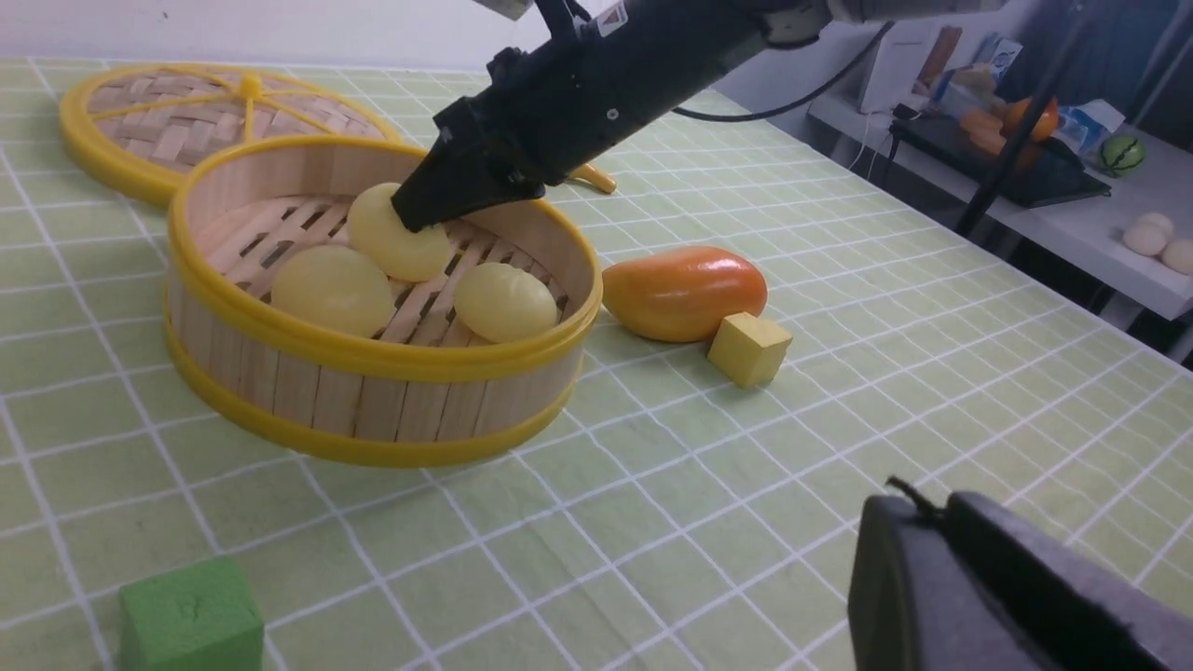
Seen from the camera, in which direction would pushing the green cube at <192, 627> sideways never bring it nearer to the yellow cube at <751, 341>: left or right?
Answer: left
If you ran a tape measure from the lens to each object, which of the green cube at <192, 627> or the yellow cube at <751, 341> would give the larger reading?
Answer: the yellow cube
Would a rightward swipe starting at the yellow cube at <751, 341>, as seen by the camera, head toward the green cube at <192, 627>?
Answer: no
